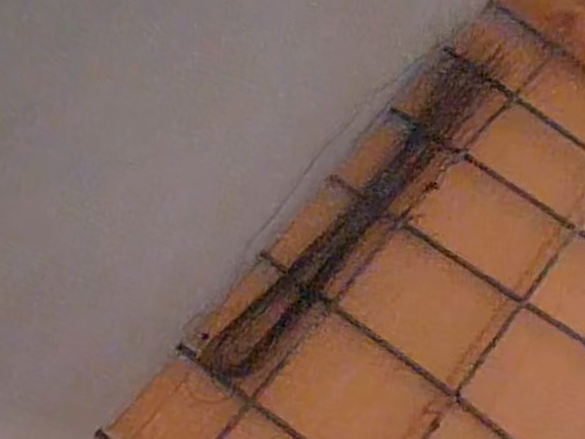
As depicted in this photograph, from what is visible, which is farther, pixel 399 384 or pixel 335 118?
pixel 335 118

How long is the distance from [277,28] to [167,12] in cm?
12.1

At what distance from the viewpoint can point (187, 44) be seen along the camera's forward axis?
0.663 metres

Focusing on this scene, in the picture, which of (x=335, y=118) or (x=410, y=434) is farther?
(x=335, y=118)

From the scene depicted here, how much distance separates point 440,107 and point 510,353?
26.5 centimetres

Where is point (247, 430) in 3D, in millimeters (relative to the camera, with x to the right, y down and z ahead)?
(-41, 191, 625)

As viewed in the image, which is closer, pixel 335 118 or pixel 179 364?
pixel 179 364

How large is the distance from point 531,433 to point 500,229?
198 millimetres

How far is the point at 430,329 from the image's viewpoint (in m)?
0.653

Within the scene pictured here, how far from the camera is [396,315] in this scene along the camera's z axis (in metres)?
0.660

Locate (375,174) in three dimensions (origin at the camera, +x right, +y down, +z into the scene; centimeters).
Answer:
(8.6, -4.7, 70.8)

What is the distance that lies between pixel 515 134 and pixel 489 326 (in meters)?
0.214

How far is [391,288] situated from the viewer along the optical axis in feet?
2.199

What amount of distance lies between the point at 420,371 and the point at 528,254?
162mm

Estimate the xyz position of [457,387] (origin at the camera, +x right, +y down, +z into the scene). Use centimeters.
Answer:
(15.2, 15.6, 63.0)

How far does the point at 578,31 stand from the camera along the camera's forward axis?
0.770 meters

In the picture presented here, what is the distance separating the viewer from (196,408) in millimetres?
629

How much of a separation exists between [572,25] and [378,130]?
26.8 cm

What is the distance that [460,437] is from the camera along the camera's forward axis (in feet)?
2.023

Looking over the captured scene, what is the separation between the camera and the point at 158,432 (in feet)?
2.047

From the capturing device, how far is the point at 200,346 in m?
0.647
